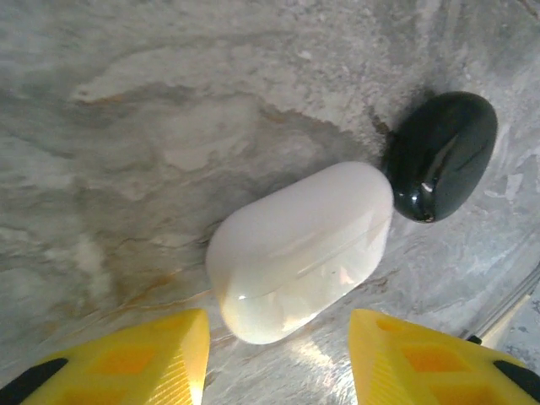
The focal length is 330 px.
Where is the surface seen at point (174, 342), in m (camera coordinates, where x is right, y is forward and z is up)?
(-0.020, 0.071, -0.030)

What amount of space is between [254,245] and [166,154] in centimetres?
3.1

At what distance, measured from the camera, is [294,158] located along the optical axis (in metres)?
0.10

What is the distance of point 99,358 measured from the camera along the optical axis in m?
0.07

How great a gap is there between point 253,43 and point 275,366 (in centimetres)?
13.2

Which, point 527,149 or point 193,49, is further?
point 527,149

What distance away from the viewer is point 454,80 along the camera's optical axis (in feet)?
0.43

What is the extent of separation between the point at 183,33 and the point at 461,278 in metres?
0.28

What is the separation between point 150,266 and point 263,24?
0.214ft

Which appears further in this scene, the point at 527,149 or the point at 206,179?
the point at 527,149

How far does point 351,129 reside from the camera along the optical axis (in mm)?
108

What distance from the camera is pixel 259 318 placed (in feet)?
0.30

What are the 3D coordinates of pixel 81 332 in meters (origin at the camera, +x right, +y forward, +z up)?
(-0.047, 0.082, -0.032)

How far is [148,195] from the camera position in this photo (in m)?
0.08

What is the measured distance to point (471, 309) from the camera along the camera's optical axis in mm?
335

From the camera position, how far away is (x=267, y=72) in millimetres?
81

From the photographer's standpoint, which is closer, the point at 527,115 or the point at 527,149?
the point at 527,115

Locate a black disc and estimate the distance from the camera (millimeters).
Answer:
(440,156), 113 millimeters

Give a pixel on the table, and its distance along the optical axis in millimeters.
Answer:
(126, 126), 67 millimeters

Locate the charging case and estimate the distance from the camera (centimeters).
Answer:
(299, 249), 8.9 centimeters
